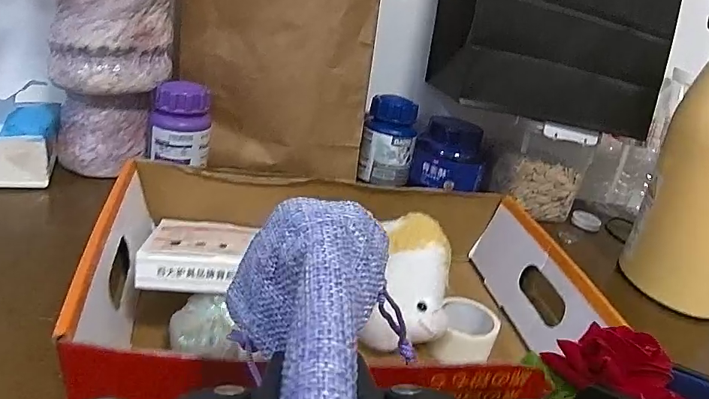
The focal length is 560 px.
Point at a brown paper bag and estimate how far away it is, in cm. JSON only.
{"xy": [278, 14], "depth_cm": 53.6}
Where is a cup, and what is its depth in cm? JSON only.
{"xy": [470, 337], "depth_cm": 36.2}
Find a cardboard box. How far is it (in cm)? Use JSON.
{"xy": [111, 330], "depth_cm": 30.3}
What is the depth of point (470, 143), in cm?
63.1
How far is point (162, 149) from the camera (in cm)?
53.3
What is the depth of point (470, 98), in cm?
54.9
